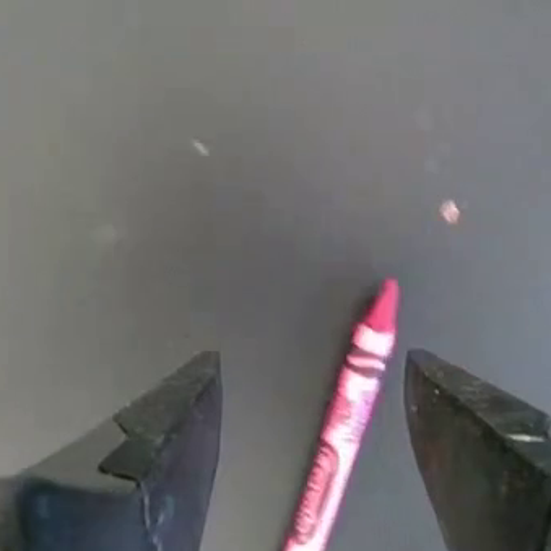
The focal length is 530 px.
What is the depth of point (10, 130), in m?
0.120
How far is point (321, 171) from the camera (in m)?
0.125
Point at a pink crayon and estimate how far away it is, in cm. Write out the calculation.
Position in the image: (342, 426)
Edges: (322, 428), (361, 440)
Apparent span = √((361 − 322)² + (440 − 428)²) = 41 px
Actual span ≈ 1.0 cm
Depth = focal length × actual span / apparent span = 530 × 1.0 / 41 = 12.9 cm
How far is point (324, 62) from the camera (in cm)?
12.0
